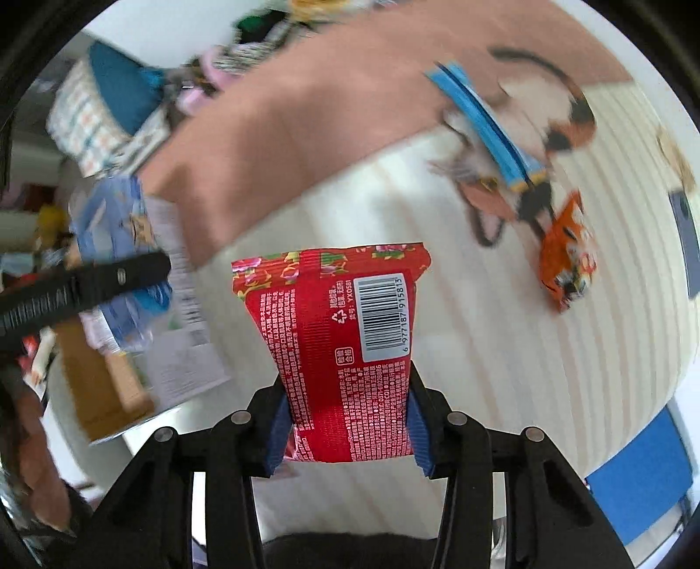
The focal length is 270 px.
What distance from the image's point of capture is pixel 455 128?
0.651ft

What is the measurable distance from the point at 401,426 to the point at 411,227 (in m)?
0.16

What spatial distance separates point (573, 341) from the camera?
176 millimetres

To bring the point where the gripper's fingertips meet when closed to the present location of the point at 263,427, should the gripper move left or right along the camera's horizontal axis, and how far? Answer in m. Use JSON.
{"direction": "left", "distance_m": 0.027}

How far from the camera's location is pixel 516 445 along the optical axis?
6.3cm

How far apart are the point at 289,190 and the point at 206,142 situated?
15.0 cm

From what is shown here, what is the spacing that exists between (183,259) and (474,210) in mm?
292

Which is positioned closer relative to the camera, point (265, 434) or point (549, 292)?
point (265, 434)

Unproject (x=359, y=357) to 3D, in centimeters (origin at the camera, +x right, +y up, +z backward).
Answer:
(0.4, -2.2, -9.3)

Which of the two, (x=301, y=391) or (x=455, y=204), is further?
(x=455, y=204)

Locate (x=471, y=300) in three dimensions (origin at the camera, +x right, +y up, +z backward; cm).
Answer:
(10.0, -0.6, -20.2)

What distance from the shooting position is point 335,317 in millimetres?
91

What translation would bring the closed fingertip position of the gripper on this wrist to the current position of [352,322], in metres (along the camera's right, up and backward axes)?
(0.001, 0.027, 0.039)

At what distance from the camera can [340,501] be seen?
0.765 ft

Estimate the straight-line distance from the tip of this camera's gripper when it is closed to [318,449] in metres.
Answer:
0.04

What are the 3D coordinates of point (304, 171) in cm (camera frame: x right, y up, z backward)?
(-4.0, 11.3, -23.2)

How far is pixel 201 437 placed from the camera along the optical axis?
0.07 metres

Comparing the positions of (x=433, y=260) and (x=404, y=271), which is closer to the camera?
(x=404, y=271)

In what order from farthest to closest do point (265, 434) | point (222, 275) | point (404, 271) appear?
point (222, 275)
point (404, 271)
point (265, 434)

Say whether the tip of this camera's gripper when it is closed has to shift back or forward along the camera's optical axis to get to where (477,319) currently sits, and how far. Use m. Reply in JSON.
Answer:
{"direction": "forward", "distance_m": 0.072}

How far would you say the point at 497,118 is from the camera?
0.612 feet

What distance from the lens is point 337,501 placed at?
234mm

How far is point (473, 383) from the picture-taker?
7.95 inches

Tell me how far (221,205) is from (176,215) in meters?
0.07

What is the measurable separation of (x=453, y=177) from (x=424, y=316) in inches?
4.71

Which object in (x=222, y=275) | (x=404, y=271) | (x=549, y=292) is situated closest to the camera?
(x=404, y=271)

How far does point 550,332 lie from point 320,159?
25.7 cm
